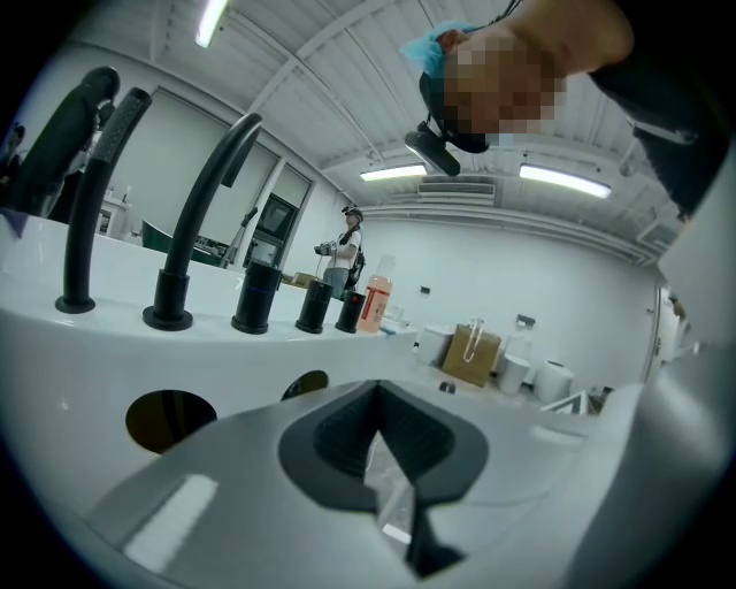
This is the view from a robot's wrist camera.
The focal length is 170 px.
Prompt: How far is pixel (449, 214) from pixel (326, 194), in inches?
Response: roughly 95.0 inches

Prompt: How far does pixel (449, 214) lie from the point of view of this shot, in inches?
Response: roughly 104.4 inches

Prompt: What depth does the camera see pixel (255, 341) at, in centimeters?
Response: roughly 16.4 centimeters

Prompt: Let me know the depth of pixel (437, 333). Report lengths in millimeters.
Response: roughly 2017 millimeters

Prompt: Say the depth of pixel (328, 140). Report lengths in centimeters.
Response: roughly 216.8 centimeters

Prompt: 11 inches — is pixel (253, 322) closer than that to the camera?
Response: yes

